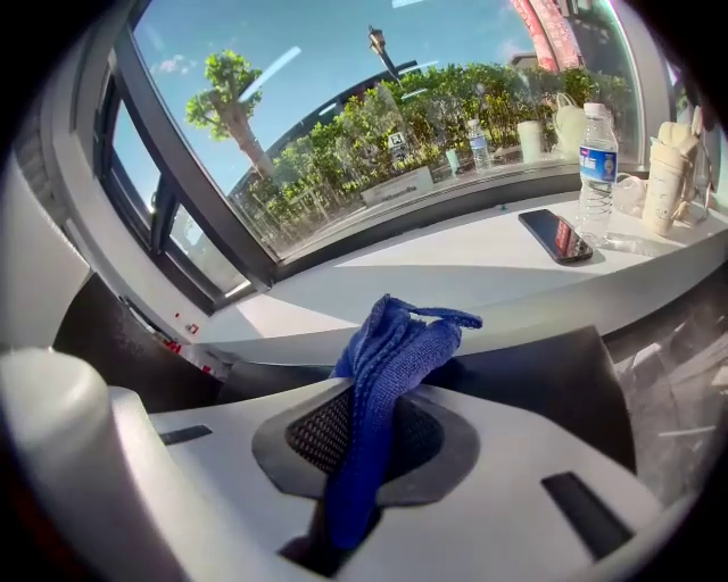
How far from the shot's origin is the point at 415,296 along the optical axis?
0.978ft

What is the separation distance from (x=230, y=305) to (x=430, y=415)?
1247 mm

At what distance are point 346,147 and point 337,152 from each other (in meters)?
0.03

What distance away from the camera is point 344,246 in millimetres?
539

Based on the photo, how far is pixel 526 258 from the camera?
231 mm

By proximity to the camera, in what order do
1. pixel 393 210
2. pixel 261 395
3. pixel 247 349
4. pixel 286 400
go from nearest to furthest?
1. pixel 286 400
2. pixel 261 395
3. pixel 393 210
4. pixel 247 349

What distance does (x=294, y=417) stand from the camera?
0.187 feet

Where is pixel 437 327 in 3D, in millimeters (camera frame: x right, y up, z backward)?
(38, -19, -94)

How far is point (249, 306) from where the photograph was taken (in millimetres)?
690

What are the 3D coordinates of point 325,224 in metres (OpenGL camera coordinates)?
(-0.164, 0.260, -0.599)

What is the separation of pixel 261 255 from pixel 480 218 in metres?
0.81

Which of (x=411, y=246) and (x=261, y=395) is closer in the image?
(x=261, y=395)

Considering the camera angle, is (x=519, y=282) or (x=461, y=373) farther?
(x=519, y=282)

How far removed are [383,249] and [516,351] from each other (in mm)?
412

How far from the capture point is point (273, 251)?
27.82 inches

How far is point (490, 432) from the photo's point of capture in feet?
0.15

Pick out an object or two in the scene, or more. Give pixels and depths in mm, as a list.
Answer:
- cloth (381, 374): 88 mm

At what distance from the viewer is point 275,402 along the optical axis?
6.4 centimetres
